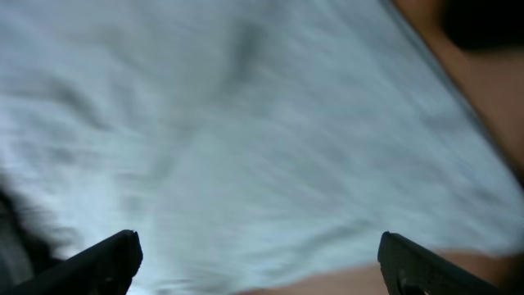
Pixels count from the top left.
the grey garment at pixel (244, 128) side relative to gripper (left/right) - left
